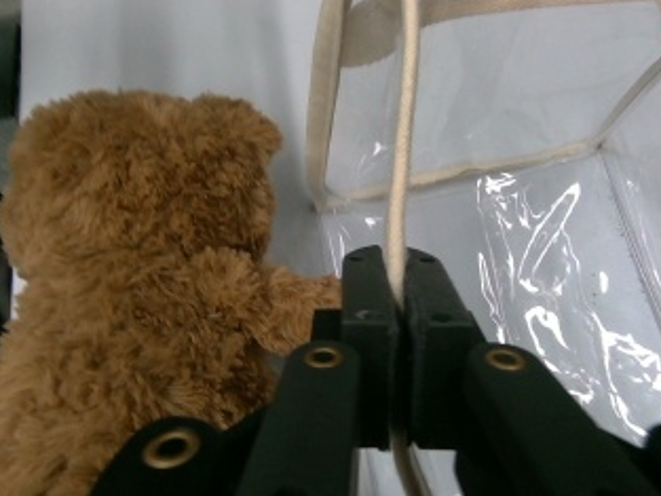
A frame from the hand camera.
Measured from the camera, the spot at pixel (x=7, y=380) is 0.170 meters away.
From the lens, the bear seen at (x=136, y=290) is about 0.183 meters away.
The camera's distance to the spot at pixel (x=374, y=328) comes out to 0.075 meters.
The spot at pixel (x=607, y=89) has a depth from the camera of 0.333 meters.
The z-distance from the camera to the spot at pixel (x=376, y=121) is 0.328 meters.
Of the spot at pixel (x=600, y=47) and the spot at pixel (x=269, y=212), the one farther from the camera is the spot at pixel (x=600, y=47).
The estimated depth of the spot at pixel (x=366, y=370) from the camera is 0.076 meters.
